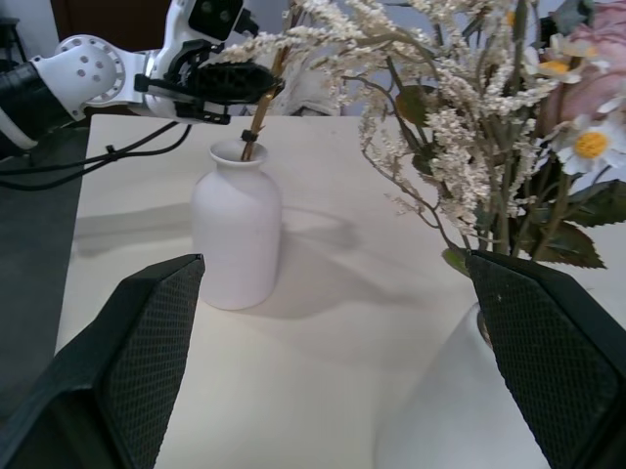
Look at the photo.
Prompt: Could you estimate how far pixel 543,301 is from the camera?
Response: 7.1 cm

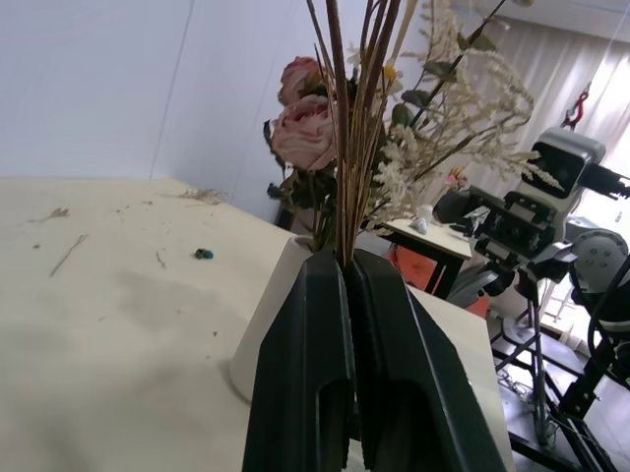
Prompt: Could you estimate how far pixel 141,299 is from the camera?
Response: 44.8 cm

